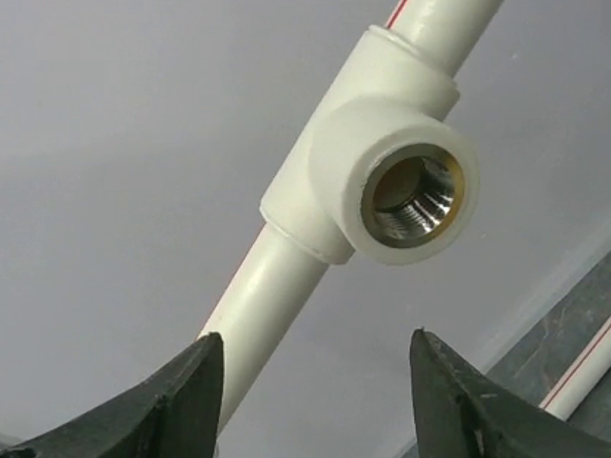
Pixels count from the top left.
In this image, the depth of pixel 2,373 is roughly 57.4 centimeters.
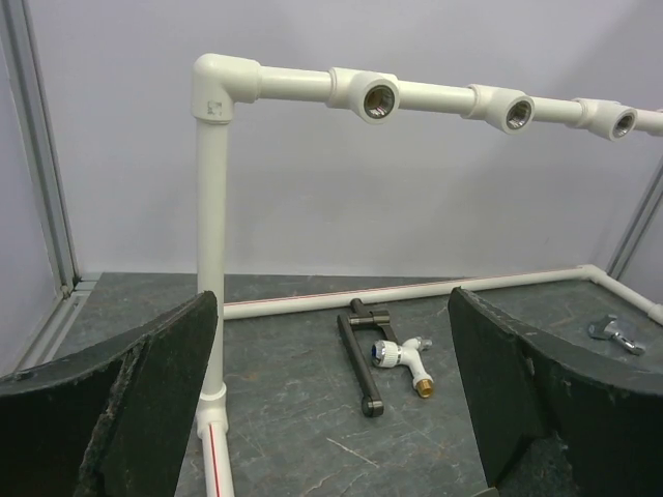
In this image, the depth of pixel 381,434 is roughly 49.6 centimeters.
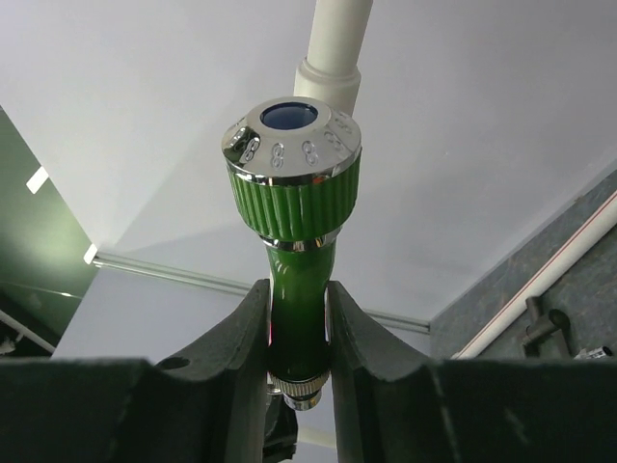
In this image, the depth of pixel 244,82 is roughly 51.5 centimeters.
